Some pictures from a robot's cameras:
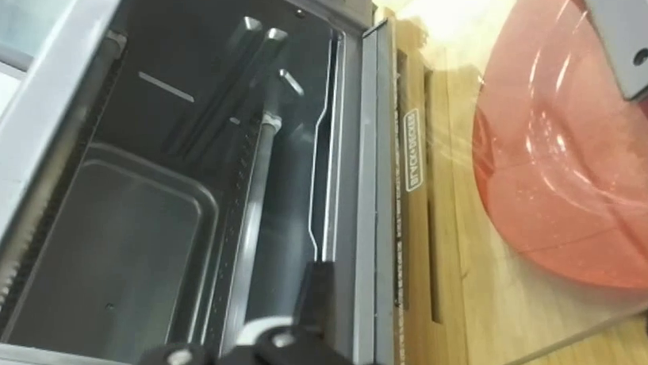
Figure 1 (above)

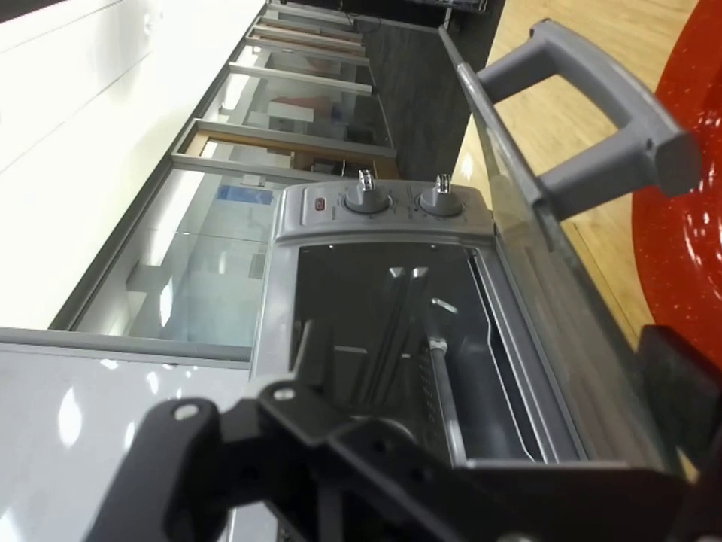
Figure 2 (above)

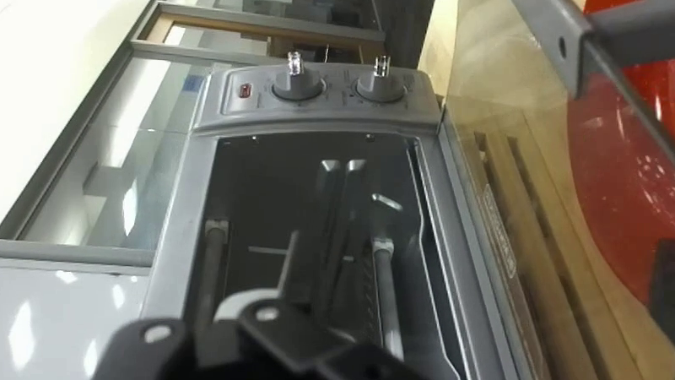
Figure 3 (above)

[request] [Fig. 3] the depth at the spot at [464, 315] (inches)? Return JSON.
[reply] {"estimate_in": 12.3}
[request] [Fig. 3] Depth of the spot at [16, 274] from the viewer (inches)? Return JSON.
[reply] {"estimate_in": 37.3}
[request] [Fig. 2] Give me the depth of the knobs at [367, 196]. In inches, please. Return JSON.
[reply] {"estimate_in": 17.4}
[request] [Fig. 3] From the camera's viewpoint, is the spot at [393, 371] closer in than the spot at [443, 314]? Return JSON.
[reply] {"estimate": true}
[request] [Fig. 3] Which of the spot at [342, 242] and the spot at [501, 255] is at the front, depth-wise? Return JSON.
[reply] {"estimate": "spot at [501, 255]"}
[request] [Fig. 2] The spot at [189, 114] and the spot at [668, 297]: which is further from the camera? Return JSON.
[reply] {"estimate": "spot at [189, 114]"}
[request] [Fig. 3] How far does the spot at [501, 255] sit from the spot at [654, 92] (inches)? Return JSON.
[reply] {"estimate_in": 4.4}
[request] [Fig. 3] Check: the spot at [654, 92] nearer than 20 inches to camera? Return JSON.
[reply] {"estimate": true}
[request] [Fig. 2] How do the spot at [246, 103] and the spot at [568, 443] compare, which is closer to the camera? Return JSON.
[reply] {"estimate": "spot at [568, 443]"}
